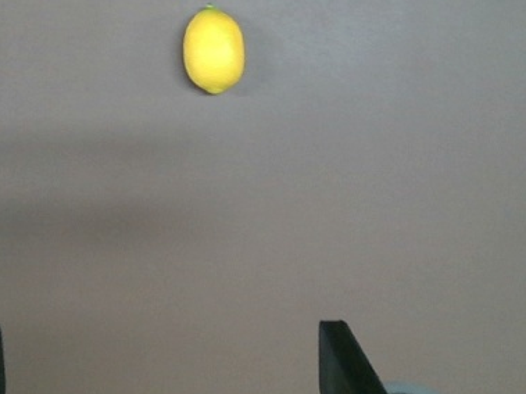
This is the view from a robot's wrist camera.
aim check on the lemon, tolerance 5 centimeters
No

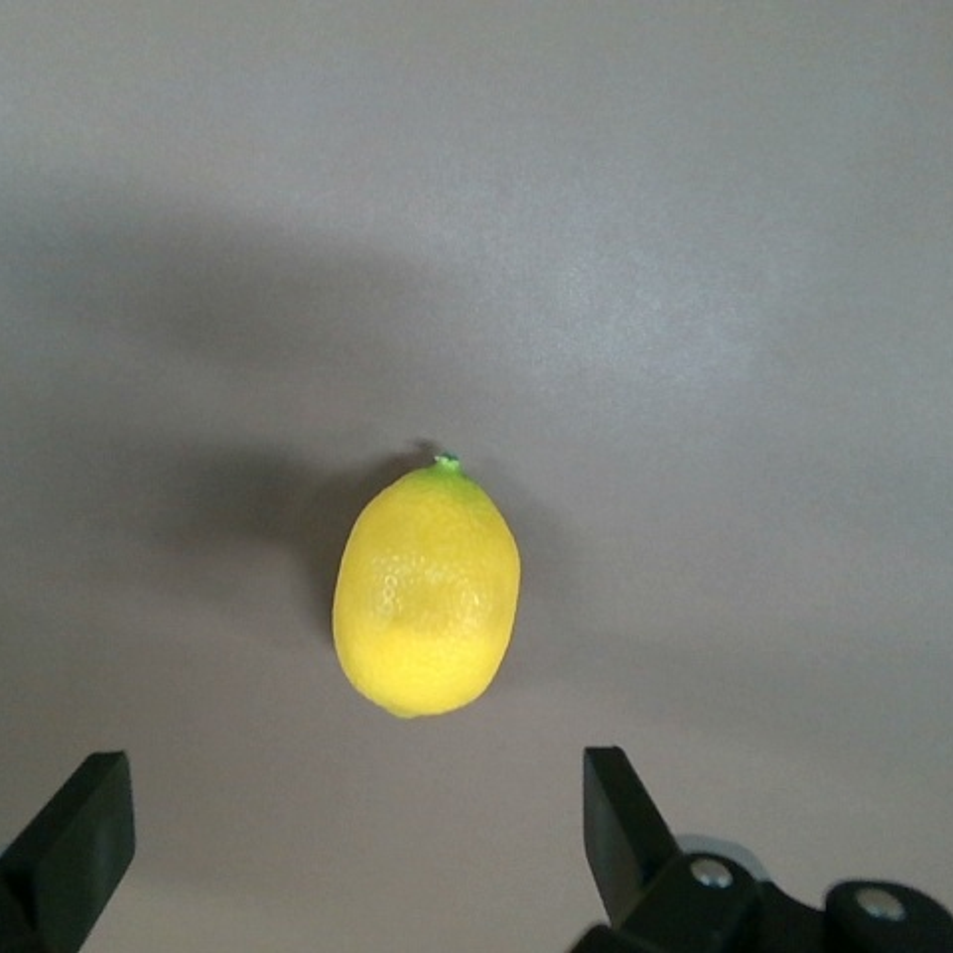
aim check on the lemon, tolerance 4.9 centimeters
Yes

